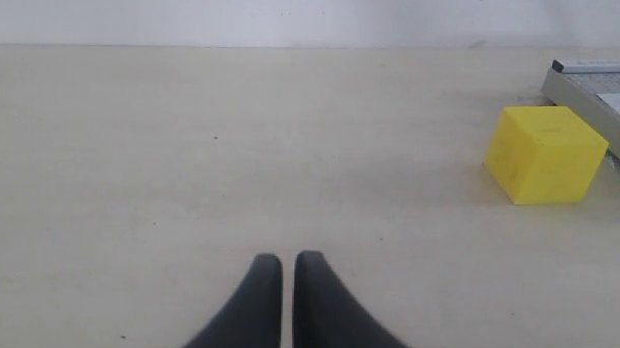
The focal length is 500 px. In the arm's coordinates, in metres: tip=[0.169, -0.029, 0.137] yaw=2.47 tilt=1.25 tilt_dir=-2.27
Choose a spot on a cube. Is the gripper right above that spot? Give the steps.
Cube: pixel (543, 153)
Where the gripper would land: below the picture
Offset right in the picture ~ 0.203 m
Offset up in the picture ~ 0.241 m
Picture right, in the arm's axes = (cos(yaw), sin(yaw)) = (cos(2.47), sin(2.47)) = (-0.783, 0.622)
Picture up, in the arm's axes = (-sin(yaw), cos(yaw)) = (-0.622, -0.783)
Move = offset right * picture right + offset up * picture up = 0.203 * (-0.783, 0.622) + 0.241 * (-0.622, -0.783) = (-0.309, -0.062) m
New position = tip + move = (0.169, -0.029) + (-0.309, -0.062) = (-0.140, -0.091) m
Distance to move = sqrt((-0.309)**2 + (-0.062)**2) = 0.315 m
Lined up (within 0.02 m)? 0.315 >= 0.02, so no
